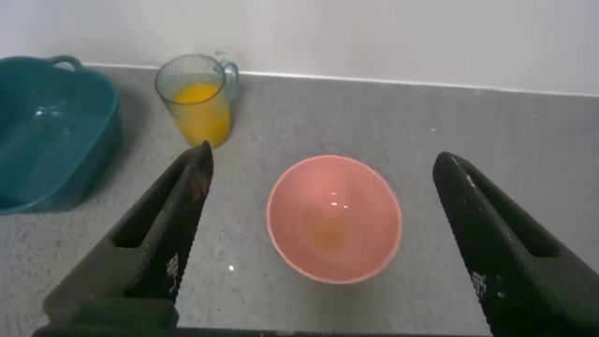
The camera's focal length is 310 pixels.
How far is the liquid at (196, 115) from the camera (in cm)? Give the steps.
Physical size ≈ 7.2 cm
Opposite edges: (173, 115), (229, 115)
Apparent size = 229 − 173 = 56 px
Distance from the camera = focal length × physical size / apparent size = 310 × 7.2 / 56 = 39.9 cm
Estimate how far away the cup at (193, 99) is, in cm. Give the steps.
Physical size ≈ 11.6 cm
Opposite edges: (187, 141), (200, 56)
Apparent size = √((200 − 187)² + (141 − 56)²) = 86 px
Distance from the camera = focal length × physical size / apparent size = 310 × 11.6 / 86 = 41.8 cm
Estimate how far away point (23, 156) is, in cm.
42.2
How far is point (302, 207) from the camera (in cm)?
38.5
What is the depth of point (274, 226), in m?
0.336
